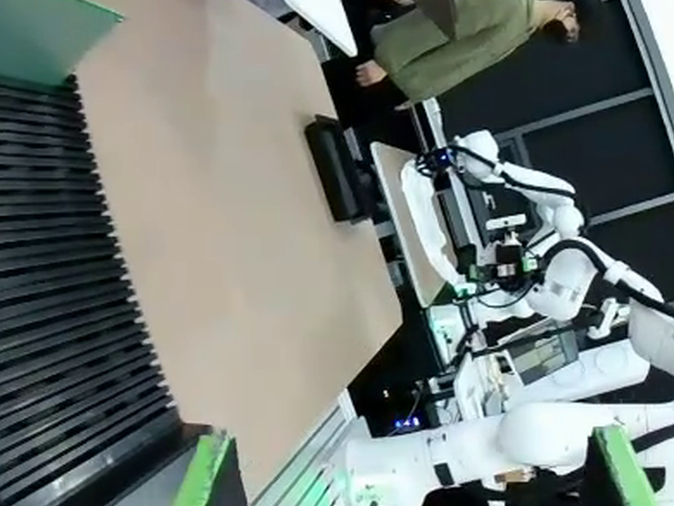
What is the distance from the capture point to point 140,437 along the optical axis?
1.223 feet

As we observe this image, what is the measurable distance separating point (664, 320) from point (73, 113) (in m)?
1.044

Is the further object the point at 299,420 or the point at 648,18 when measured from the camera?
the point at 648,18

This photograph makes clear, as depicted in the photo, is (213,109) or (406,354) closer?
(213,109)

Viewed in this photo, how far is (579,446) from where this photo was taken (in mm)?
916

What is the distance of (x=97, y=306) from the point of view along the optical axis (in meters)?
0.383

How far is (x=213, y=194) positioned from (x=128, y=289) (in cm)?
23.8

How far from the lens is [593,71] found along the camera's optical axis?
4678mm

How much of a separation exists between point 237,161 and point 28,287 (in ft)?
1.356

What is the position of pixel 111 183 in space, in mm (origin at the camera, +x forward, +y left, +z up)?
(475, 180, 55)

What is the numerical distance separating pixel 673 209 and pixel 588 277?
4.139 metres

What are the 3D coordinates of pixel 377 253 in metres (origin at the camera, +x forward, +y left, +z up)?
(1.210, -0.078, 0.000)

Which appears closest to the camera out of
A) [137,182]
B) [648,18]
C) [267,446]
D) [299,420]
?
[137,182]

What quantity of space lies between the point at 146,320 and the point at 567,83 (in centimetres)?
496.0

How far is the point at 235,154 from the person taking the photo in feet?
2.378

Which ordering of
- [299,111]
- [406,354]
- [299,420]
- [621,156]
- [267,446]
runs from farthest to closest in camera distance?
[621,156] > [406,354] > [299,111] > [299,420] > [267,446]

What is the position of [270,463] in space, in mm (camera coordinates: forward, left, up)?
(572, 67, -199)

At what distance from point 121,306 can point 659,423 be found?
86.3cm

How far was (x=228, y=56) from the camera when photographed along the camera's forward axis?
78.9 centimetres

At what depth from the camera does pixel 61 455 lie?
30.8 centimetres

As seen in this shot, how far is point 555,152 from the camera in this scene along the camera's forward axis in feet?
16.012

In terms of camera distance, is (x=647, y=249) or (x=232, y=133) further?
(x=647, y=249)

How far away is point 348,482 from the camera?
1.017 meters
